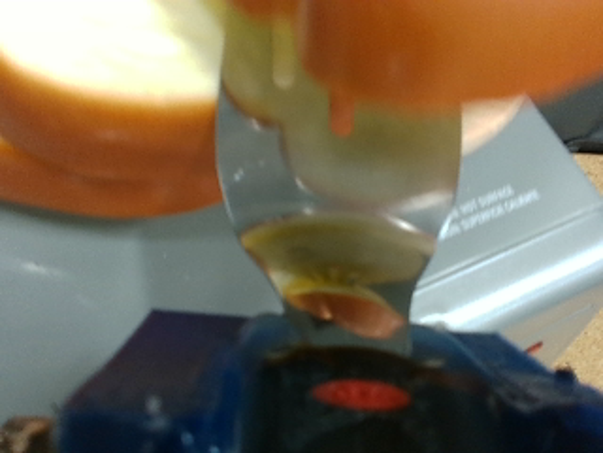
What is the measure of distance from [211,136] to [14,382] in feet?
0.221

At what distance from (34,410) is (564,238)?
0.149m

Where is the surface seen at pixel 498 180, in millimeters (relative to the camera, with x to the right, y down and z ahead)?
(58, -14, 178)

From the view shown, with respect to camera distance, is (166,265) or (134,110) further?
(166,265)

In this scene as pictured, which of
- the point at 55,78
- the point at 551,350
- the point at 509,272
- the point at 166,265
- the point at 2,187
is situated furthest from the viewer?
the point at 551,350

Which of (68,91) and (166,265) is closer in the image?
(68,91)

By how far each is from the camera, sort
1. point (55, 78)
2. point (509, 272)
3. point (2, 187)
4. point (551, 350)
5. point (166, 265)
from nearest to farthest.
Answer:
point (55, 78) → point (2, 187) → point (166, 265) → point (509, 272) → point (551, 350)

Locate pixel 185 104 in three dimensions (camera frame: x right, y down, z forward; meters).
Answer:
(-0.022, -0.021, 0.103)

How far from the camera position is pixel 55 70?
9.6cm

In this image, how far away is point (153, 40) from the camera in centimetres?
10.2

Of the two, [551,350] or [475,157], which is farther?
[551,350]

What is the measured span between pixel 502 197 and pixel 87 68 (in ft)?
0.408

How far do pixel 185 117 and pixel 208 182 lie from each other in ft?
0.065

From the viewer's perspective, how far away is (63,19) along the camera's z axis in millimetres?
97

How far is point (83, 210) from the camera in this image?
0.121 metres

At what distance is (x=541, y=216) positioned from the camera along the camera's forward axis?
0.176 m

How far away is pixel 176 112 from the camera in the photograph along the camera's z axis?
10.3 cm

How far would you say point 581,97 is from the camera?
1.676 feet

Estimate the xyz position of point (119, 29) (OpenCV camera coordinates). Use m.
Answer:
(-0.033, -0.034, 0.100)

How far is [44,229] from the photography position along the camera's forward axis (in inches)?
5.39

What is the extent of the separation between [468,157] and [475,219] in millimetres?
22

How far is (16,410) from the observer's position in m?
0.120

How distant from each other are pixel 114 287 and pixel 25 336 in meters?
0.021
